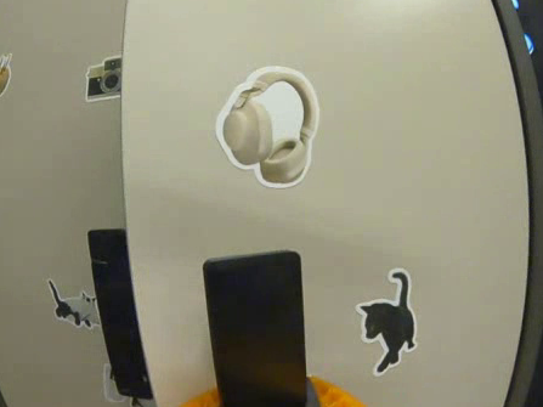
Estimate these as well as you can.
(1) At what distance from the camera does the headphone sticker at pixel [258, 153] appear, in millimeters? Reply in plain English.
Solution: From the viewpoint of this photo, the headphone sticker at pixel [258, 153] is 133 millimeters away.
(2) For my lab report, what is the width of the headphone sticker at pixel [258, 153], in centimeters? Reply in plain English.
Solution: In reality, the headphone sticker at pixel [258, 153] is 3 centimeters wide.
